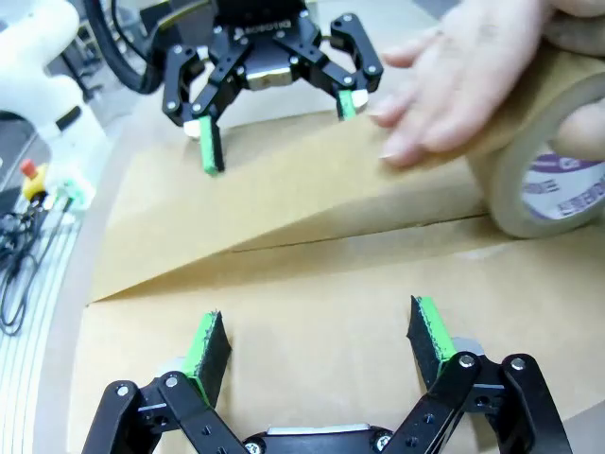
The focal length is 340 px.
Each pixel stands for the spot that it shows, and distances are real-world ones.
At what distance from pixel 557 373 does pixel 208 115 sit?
243 millimetres

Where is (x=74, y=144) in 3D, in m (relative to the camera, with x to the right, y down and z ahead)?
(-0.408, -0.160, 0.507)

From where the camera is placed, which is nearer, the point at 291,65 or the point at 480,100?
the point at 480,100

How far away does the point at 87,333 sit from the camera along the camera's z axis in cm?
16.3

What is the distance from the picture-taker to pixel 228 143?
238mm

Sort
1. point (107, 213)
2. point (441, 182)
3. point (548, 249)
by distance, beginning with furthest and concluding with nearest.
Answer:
point (107, 213) > point (441, 182) > point (548, 249)

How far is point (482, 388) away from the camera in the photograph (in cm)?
8.6

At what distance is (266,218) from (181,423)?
0.344ft

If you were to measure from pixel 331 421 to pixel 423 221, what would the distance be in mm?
112

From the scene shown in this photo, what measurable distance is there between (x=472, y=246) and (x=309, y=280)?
0.086 metres

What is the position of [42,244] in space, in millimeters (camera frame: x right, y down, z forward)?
(-524, 21, 554)

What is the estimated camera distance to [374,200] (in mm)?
193

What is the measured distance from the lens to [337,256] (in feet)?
0.570

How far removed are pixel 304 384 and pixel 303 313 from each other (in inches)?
1.34

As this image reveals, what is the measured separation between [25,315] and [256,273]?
1.915ft

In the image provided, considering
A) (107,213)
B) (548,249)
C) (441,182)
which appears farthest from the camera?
(107,213)

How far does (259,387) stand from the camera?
5.34 inches

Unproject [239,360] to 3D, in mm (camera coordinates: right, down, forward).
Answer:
(-28, 56, 145)

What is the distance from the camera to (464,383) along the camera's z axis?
0.275ft

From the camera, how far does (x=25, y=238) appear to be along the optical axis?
0.557m

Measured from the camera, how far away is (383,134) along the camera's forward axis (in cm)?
15.3

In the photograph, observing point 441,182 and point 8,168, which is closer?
point 441,182
